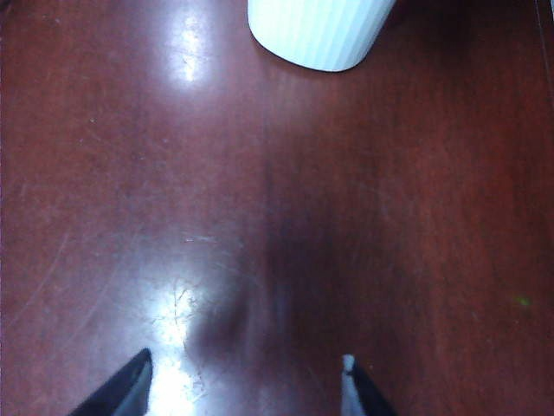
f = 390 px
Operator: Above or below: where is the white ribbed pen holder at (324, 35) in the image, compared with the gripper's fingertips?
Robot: above
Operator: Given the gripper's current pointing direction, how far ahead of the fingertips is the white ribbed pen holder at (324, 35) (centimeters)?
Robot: 17.7 centimetres
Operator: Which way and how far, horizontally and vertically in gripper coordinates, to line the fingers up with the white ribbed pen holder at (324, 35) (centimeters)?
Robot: right by 3.0 centimetres and up by 5.7 centimetres
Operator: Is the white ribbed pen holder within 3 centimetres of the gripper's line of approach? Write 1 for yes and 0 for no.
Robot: 0
